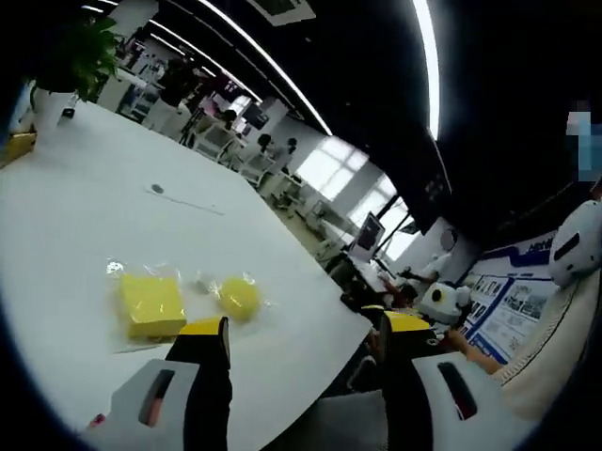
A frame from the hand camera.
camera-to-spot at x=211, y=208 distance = 595 millimeters
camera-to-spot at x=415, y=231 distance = 1564 millimeters
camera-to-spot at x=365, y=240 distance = 1049 millimeters
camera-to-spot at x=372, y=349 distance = 796 millimeters
